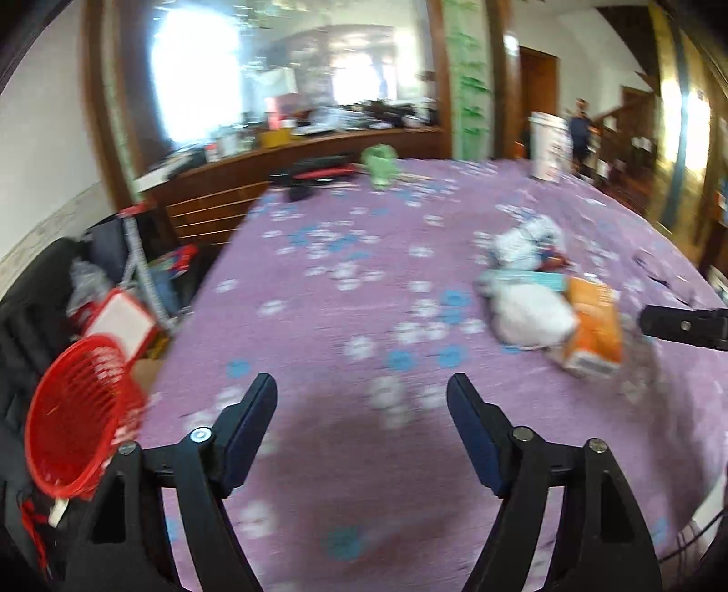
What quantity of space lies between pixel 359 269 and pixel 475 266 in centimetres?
13.8

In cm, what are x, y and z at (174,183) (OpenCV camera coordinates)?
(-73.7, -46.9, 84.2)

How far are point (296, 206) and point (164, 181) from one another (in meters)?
0.719

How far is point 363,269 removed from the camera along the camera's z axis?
32.4 cm

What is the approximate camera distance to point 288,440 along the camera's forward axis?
0.177 m

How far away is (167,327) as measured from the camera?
0.675 meters

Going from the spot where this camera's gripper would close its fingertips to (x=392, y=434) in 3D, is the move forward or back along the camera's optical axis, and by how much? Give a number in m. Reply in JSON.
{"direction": "forward", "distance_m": 0.046}

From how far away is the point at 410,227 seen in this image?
396mm

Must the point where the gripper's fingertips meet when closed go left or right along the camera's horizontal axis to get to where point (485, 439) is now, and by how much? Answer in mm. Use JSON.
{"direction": "right", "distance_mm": 38}

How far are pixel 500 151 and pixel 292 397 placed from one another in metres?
1.097

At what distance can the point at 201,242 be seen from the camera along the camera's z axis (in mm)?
1015

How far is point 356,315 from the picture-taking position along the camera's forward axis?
10.56 inches

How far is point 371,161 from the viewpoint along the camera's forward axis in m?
0.587

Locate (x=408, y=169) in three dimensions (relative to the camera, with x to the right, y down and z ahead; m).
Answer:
(0.117, -0.341, 0.650)

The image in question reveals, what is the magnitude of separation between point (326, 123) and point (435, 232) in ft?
2.202

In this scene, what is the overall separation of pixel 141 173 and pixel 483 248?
1277mm

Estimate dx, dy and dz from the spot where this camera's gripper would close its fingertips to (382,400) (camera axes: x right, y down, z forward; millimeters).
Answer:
(15, 37, 66)

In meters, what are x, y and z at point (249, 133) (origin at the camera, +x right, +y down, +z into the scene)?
(-0.418, -0.627, 0.840)

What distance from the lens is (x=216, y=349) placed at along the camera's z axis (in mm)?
248

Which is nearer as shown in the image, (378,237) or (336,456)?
(336,456)

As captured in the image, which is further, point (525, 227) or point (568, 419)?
point (525, 227)

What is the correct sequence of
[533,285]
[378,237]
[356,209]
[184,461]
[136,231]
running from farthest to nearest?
[136,231]
[356,209]
[378,237]
[533,285]
[184,461]

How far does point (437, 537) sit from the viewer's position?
11.7 centimetres

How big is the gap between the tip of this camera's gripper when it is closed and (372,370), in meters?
0.091

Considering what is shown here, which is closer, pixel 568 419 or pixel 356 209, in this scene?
pixel 568 419

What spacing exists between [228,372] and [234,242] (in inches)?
10.66

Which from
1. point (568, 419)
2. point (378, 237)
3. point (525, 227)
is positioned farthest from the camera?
point (378, 237)
